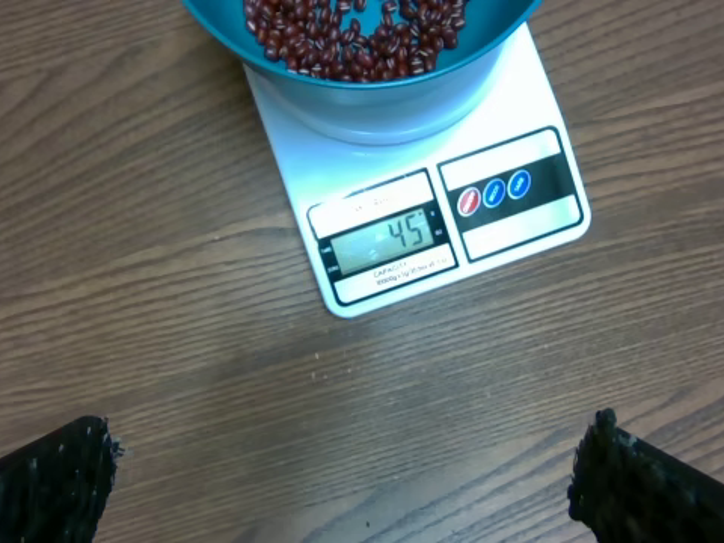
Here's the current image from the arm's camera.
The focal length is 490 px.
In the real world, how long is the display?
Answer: about 5 cm
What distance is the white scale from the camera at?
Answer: about 26 cm
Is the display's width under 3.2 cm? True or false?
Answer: true
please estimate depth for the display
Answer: about 26 cm
